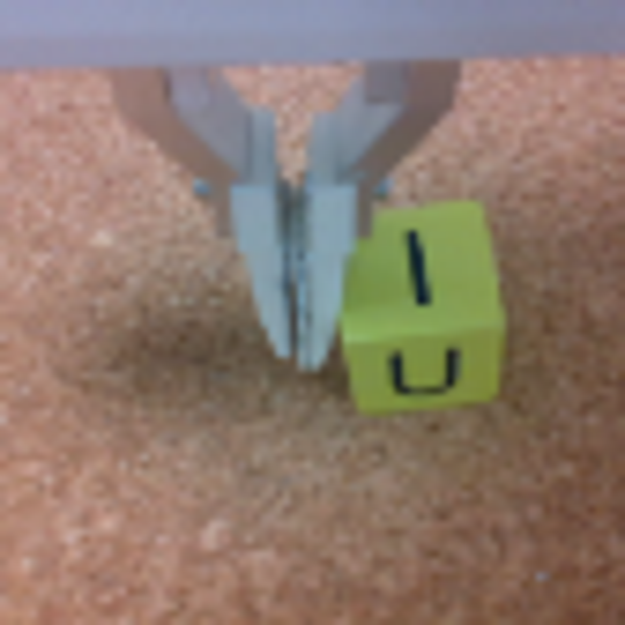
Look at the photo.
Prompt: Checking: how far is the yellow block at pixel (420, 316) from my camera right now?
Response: 0.23 metres.

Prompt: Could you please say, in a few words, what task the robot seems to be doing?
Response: Possibly picking up a block

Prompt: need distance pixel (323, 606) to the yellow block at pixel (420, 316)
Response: 0.09 metres.

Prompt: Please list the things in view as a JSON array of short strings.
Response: ["gripper", "yellow-green block", "speckled brown surface"]

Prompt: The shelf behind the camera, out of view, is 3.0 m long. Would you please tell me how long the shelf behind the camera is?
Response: The shelf behind the camera is 3.0 m long.

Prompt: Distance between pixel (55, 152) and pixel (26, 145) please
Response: 0.01 metres.

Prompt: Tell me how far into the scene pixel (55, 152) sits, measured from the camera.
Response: 0.25 metres.

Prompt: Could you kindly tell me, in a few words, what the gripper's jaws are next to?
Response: A cube with black markings

